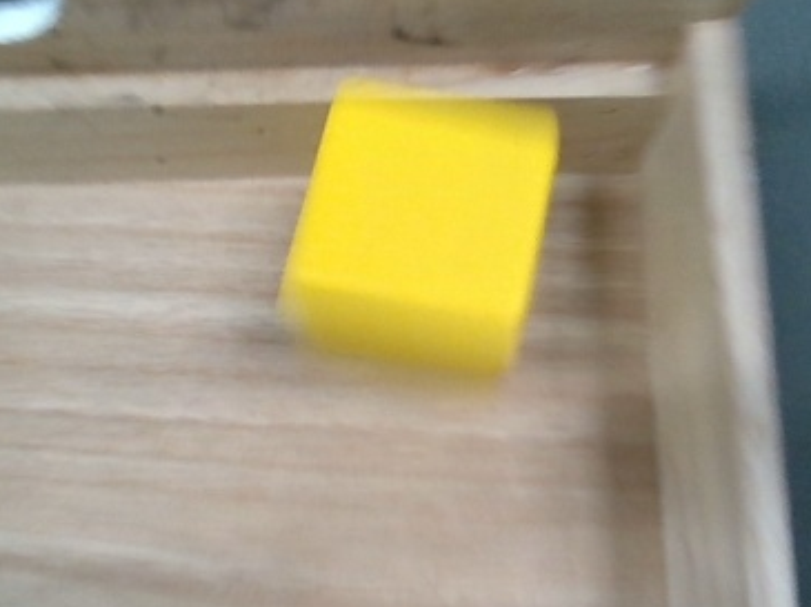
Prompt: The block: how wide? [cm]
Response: ~5.0 cm

